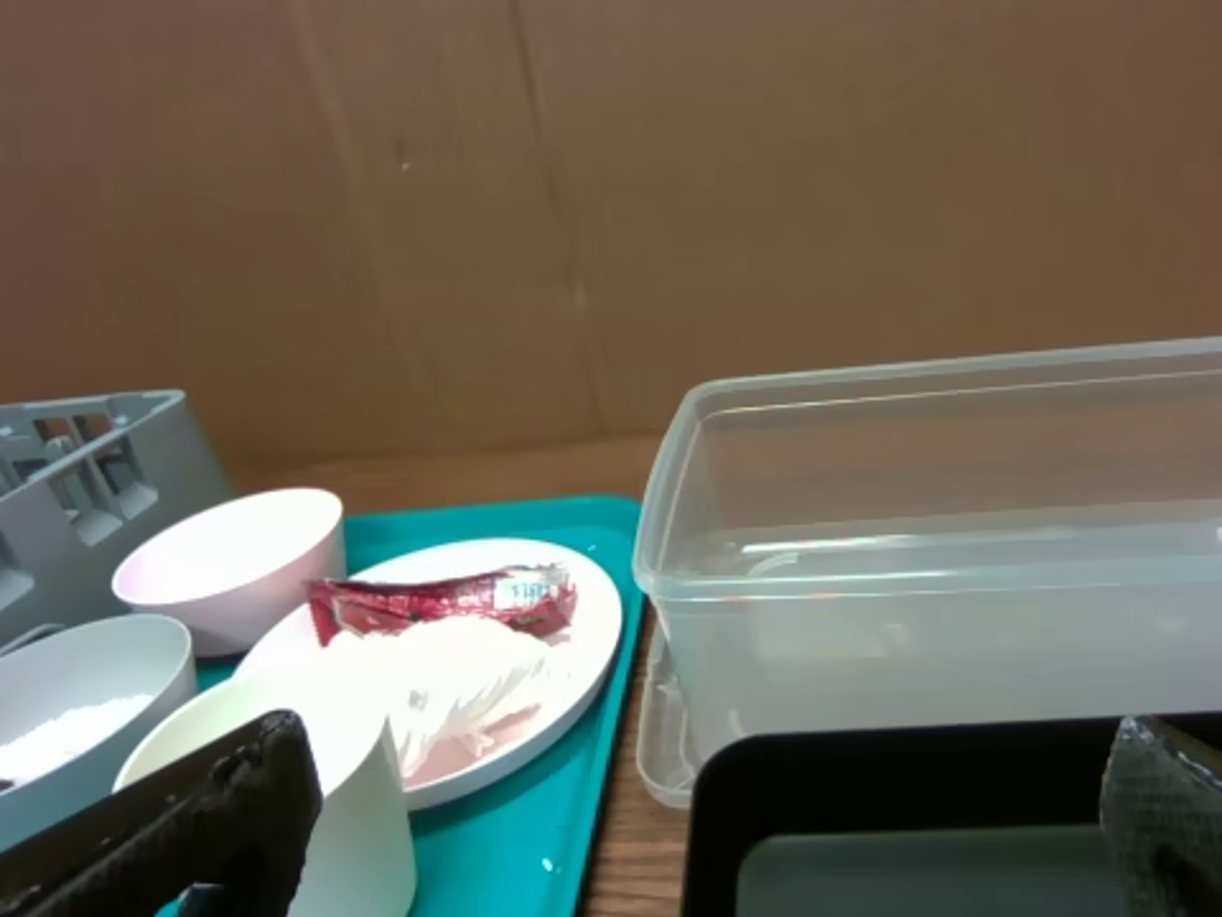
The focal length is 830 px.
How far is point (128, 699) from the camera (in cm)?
40.0
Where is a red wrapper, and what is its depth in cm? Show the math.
Position in the image: (523, 597)
Endpoints: (312, 611), (574, 599)
Size in pixels = √((574 − 312)² + (611 − 599)²) = 262 px
True size ≈ 13.5 cm
Distance = focal length × true size ÷ size in pixels = 830 × 13.5 ÷ 262 = 42.8 cm
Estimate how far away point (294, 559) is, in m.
0.434
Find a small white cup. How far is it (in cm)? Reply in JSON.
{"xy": [360, 880], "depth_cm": 25.4}
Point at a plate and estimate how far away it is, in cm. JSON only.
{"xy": [454, 775], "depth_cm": 32.1}
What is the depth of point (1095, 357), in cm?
40.2
